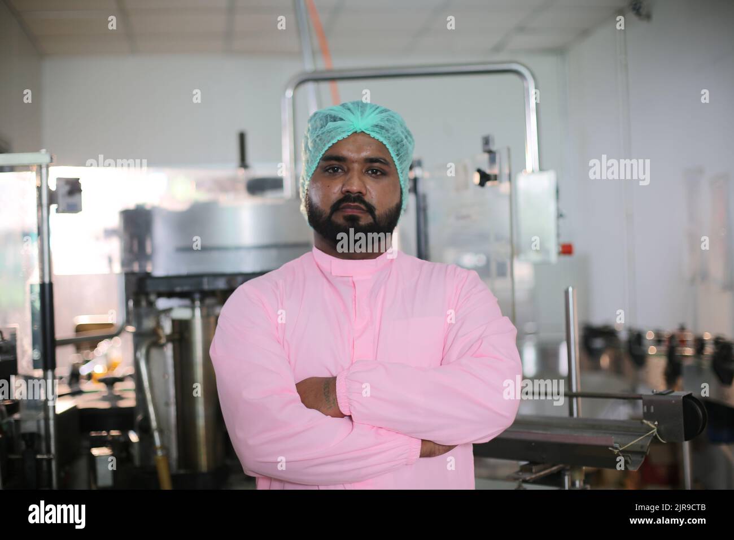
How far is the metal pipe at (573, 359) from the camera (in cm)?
133.4
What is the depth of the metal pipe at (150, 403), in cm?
141.9
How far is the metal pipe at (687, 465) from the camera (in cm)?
161.6
